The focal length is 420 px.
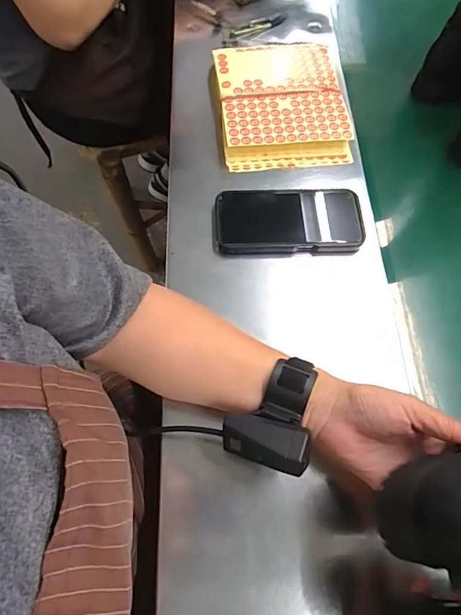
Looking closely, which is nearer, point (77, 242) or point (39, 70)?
point (77, 242)

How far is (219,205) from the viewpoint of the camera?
1.590ft

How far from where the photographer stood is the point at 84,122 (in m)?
0.79

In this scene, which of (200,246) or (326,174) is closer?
(200,246)

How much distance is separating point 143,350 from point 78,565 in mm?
167

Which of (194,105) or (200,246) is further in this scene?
(194,105)

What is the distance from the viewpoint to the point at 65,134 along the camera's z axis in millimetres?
835

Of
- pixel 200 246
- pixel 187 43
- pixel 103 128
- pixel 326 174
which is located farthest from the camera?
pixel 103 128

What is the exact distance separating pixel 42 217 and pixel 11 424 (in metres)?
0.15

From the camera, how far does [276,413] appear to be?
1.132 feet

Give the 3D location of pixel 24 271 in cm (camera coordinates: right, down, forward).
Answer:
(-12.9, -2.3, 25.9)

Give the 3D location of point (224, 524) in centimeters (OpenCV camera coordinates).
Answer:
(-1.0, 38.6, 73.9)

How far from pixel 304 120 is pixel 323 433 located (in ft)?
1.27

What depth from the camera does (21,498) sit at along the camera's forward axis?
21.5 centimetres

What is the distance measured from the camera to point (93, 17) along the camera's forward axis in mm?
575

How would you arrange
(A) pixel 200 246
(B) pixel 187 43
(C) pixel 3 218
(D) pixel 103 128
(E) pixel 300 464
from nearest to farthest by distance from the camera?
1. (C) pixel 3 218
2. (E) pixel 300 464
3. (A) pixel 200 246
4. (B) pixel 187 43
5. (D) pixel 103 128

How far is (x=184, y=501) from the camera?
74.8cm

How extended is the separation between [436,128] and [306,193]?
0.29 metres

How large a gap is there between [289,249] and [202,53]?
0.42m

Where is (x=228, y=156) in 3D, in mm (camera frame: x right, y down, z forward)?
(-3, -188, 517)

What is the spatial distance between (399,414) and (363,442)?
40mm

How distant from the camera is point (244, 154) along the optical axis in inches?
20.42

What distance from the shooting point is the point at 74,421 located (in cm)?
24.3
